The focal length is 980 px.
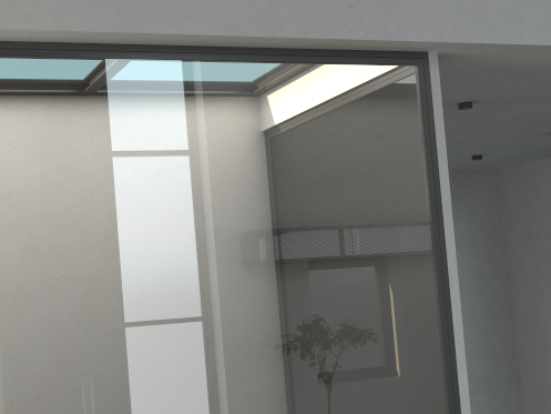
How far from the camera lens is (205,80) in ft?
13.5

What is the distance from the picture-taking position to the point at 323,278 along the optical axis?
167 inches

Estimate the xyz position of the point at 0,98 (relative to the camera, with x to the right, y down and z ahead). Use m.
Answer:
(-1.05, -0.42, 3.72)

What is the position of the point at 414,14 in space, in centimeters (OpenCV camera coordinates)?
(60, -83, 441)

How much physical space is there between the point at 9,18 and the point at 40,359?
1.28 m

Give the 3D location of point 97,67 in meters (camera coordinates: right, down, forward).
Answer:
(-0.71, -0.56, 3.91)

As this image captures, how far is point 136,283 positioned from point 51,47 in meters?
0.99

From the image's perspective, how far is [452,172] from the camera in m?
9.20

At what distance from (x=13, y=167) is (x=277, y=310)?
124 cm

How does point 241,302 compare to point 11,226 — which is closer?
point 11,226

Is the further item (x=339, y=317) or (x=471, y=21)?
(x=471, y=21)

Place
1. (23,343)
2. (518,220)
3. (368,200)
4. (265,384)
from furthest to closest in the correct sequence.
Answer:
(518,220), (368,200), (265,384), (23,343)

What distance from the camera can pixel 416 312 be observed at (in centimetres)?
441

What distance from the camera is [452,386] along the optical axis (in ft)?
14.6

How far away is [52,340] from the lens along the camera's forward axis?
3.69 m

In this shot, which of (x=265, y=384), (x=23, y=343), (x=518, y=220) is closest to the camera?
(x=23, y=343)

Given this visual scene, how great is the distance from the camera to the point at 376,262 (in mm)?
4354

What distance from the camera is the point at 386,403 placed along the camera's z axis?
14.1 feet

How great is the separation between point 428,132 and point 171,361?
5.24ft

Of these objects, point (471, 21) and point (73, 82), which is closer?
point (73, 82)

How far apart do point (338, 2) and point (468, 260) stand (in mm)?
5291

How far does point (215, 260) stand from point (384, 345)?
2.84 ft

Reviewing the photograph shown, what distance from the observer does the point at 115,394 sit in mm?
3767
